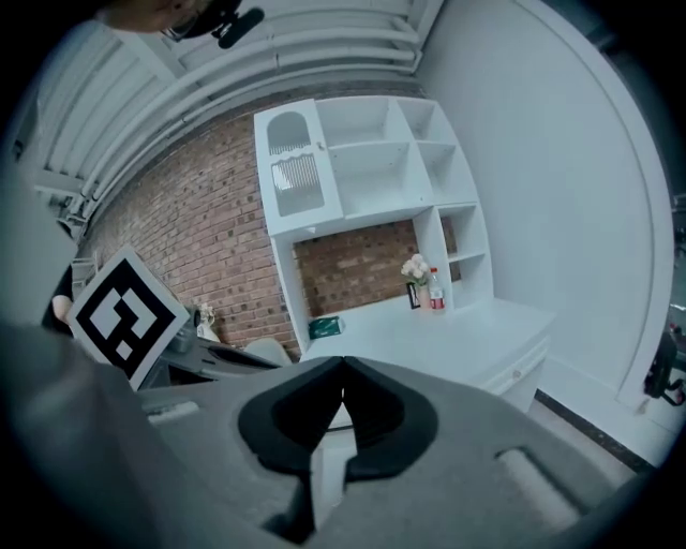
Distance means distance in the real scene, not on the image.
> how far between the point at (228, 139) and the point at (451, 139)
146.6 cm.
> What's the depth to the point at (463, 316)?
61.7 cm.
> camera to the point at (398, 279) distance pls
96.7 cm.
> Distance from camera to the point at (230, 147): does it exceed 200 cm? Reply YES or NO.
NO.
